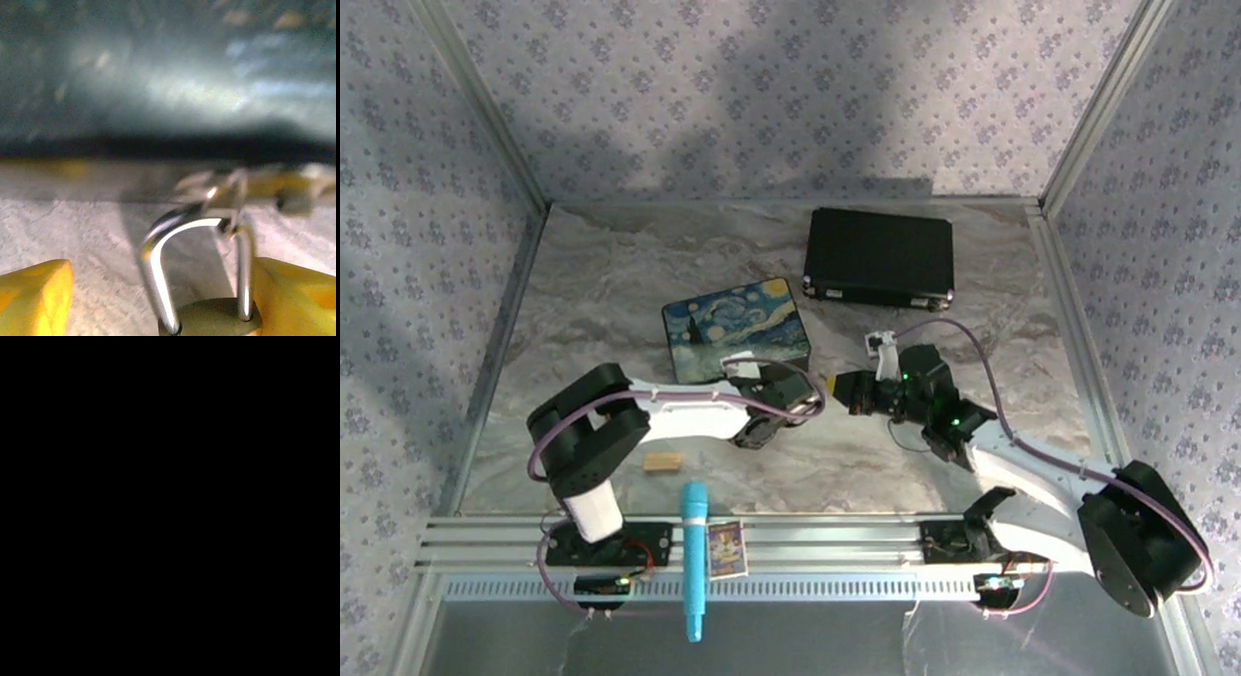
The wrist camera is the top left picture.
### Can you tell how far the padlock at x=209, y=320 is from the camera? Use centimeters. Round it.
It's about 8 centimeters away.

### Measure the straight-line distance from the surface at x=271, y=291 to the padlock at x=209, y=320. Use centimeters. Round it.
It comes to 2 centimeters.

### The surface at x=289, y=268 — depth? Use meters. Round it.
0.08 meters or so.

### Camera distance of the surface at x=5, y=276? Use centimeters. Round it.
It's 7 centimeters away.

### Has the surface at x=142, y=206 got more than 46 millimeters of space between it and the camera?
yes

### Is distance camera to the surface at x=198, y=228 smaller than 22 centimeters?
yes

